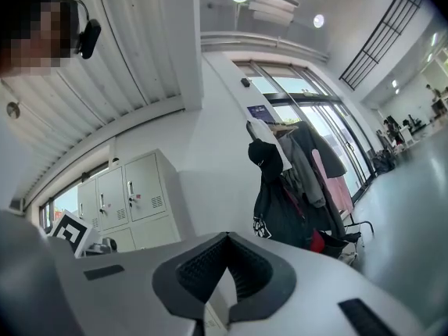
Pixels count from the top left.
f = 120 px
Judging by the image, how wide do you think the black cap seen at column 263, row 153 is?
The estimated width of the black cap seen at column 263, row 153 is 0.127 meters.

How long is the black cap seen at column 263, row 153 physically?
The object referred to as the black cap seen at column 263, row 153 is roughly 0.214 meters long.

